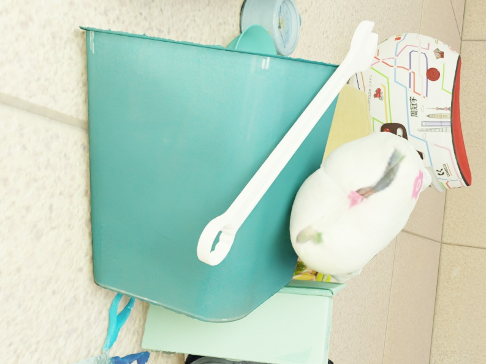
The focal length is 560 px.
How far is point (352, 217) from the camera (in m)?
0.47
